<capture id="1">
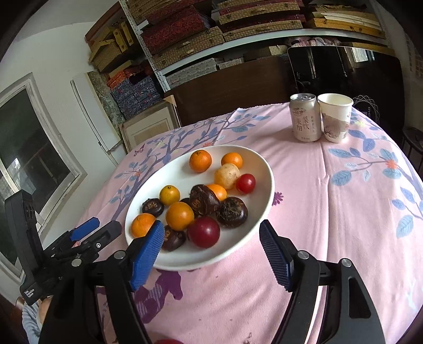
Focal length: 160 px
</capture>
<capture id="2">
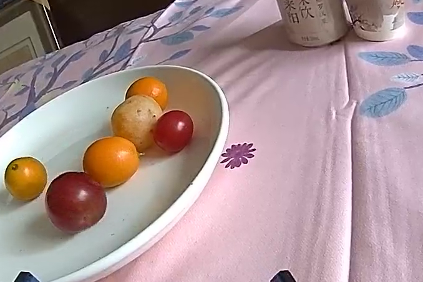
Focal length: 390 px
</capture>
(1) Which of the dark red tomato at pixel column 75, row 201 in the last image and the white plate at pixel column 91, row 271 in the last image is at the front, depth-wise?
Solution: The white plate is closer to the camera.
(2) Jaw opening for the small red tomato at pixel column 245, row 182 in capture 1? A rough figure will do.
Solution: My estimate is 1 in.
